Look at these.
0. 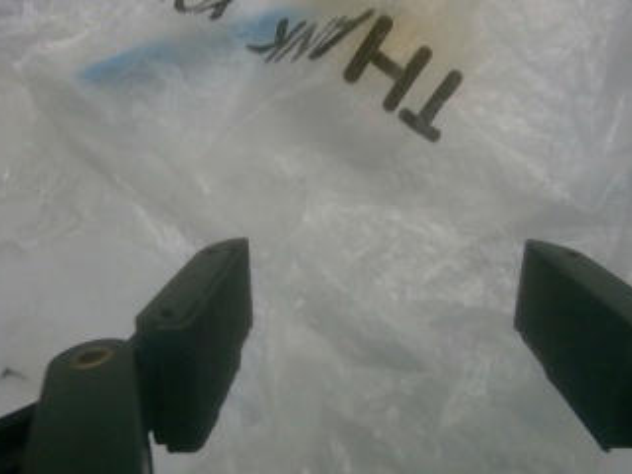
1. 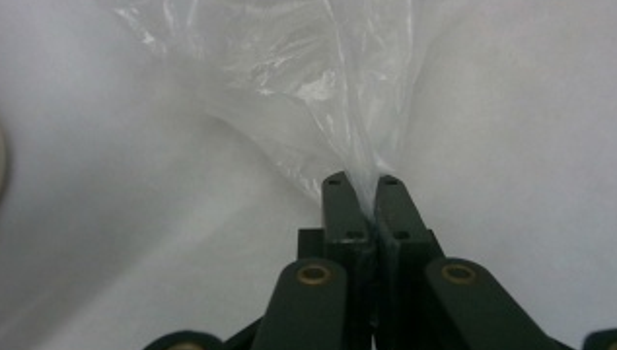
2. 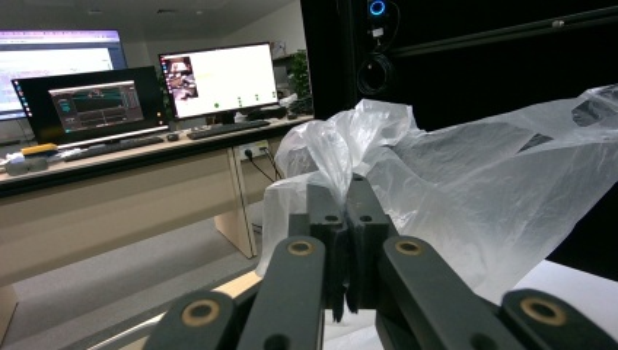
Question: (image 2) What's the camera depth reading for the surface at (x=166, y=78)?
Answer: 172.1 cm

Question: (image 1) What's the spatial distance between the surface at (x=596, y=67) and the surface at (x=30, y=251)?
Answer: 17.6 cm

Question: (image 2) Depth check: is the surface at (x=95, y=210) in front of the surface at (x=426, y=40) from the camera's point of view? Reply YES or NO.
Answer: NO

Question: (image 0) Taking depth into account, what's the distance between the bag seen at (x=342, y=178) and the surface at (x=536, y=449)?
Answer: 12.3 cm

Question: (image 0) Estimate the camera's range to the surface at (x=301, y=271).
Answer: 16.8 cm

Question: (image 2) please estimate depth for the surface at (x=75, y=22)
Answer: 444.6 cm

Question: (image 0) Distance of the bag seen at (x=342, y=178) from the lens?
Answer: 18.5 cm

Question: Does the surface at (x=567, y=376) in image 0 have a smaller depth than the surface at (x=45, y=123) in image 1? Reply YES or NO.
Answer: YES

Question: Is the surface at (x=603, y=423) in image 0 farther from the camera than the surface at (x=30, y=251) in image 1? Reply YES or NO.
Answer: NO

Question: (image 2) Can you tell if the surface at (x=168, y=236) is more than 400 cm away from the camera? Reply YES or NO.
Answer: NO

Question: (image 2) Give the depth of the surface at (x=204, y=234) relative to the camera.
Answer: 234.1 cm

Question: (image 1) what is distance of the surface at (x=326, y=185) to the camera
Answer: 9.7 cm

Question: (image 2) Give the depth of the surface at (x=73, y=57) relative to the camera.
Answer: 397.9 cm

